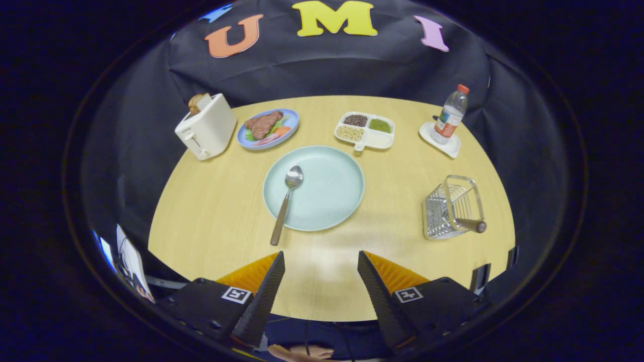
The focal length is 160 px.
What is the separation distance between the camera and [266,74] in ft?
1.723

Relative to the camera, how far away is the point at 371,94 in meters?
0.652

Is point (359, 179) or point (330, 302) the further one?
point (359, 179)

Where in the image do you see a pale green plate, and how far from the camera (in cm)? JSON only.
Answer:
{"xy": [331, 188], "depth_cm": 32.4}

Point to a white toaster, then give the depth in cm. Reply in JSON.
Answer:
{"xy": [206, 128], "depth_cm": 30.5}

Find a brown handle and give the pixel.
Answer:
(472, 225)

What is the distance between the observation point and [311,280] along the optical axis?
22.5 cm

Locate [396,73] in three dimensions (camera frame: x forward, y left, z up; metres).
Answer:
(0.518, -0.324, 0.590)

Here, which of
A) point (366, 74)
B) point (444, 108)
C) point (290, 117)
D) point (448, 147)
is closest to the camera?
point (444, 108)

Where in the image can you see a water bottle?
[450, 116]

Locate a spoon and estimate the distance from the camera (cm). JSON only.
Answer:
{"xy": [286, 200], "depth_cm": 28.7}

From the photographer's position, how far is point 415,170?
340 mm

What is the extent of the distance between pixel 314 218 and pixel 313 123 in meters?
0.342

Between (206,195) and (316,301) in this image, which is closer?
(316,301)

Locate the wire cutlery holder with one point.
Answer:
(450,206)

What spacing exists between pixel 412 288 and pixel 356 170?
280 millimetres

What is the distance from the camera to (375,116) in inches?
17.74

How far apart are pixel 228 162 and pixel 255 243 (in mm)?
279

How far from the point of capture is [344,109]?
51.3cm

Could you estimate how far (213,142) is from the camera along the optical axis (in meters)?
0.355

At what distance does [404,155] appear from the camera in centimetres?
36.8

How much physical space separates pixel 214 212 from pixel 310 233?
24.0 cm

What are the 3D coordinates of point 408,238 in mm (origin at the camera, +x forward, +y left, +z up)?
(254, -150, -112)
